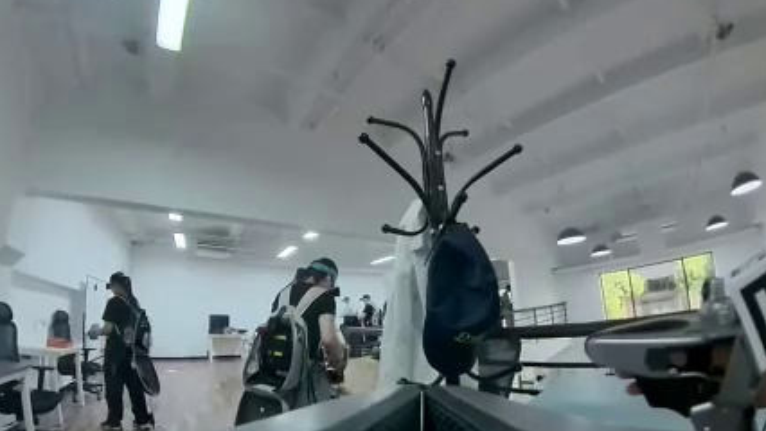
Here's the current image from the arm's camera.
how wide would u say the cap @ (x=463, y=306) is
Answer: 126 mm
